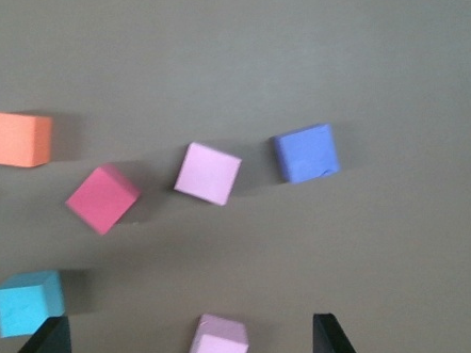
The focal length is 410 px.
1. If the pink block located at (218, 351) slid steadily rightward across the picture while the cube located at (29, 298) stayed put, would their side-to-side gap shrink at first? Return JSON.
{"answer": "no"}
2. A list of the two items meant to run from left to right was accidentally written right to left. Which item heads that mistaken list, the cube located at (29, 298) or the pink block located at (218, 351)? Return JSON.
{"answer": "the pink block"}
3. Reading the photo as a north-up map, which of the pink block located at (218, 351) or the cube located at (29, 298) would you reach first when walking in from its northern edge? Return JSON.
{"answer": "the cube"}
